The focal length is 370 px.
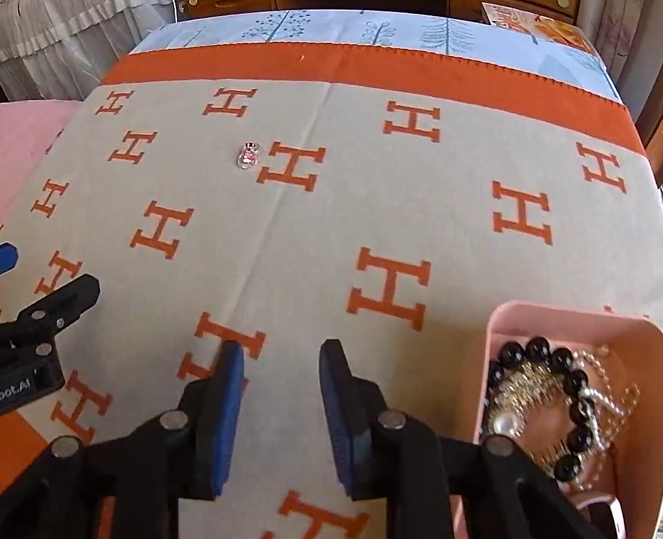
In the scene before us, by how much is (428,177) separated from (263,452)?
0.683 feet

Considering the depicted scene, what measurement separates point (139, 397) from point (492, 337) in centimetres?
21.6

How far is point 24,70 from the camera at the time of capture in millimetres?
1152

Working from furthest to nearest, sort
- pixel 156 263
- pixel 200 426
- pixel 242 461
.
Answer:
pixel 156 263
pixel 242 461
pixel 200 426

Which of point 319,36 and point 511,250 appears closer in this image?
point 511,250

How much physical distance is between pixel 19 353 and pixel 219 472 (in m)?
0.105

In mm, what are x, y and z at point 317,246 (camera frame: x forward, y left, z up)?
(234, 9, 15)

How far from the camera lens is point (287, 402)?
192 mm

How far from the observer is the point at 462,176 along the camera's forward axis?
0.813ft

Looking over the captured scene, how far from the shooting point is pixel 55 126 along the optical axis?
584 mm

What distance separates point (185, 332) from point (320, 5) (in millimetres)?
1080

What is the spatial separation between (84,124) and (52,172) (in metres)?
0.078

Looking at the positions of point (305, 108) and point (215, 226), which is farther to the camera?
point (305, 108)

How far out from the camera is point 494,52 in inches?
12.69

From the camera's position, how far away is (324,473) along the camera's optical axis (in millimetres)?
172

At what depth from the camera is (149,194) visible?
27.1cm

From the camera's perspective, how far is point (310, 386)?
194mm

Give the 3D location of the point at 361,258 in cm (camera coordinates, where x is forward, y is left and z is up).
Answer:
(22.7, -1.9, 0.7)

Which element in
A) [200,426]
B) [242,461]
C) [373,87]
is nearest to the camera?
[200,426]

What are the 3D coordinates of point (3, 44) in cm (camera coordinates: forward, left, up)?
(101.3, 164.1, 117.2)

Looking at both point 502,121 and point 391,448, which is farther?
point 502,121

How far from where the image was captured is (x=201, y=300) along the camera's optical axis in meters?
0.224

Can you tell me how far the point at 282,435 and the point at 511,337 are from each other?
13.9 centimetres
